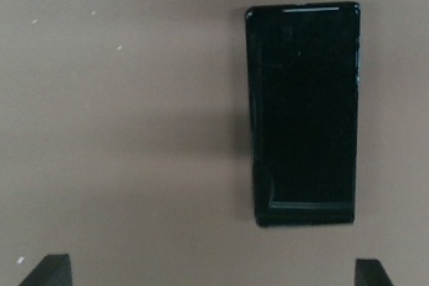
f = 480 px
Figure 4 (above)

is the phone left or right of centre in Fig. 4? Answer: right
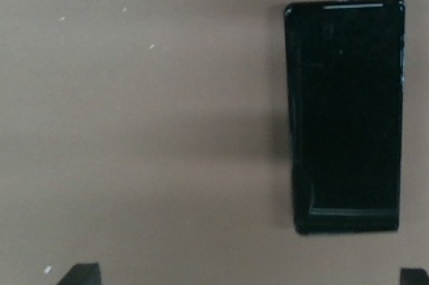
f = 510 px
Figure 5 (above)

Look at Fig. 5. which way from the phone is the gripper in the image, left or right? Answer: left
